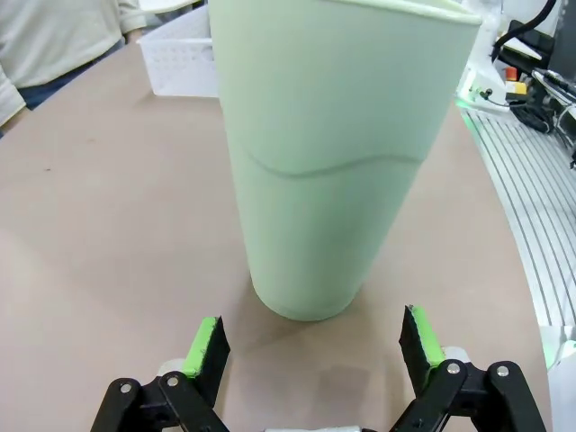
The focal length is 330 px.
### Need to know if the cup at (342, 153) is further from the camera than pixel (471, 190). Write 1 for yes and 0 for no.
0

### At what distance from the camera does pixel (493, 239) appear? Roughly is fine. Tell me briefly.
The distance from the camera to pixel (493, 239) is 0.22 m.

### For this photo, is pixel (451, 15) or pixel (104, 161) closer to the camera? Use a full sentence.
In this photo, of pixel (451, 15) and pixel (104, 161), the one closer to the camera is pixel (451, 15).

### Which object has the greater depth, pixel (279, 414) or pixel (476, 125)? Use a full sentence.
Between pixel (279, 414) and pixel (476, 125), the greater distance from the camera belongs to pixel (476, 125).

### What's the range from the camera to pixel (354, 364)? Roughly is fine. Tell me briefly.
From the lens, pixel (354, 364) is about 0.16 m away.

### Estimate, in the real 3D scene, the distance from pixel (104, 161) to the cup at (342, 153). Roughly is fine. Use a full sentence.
Measured point to point, pixel (104, 161) and the cup at (342, 153) are 0.26 m apart.

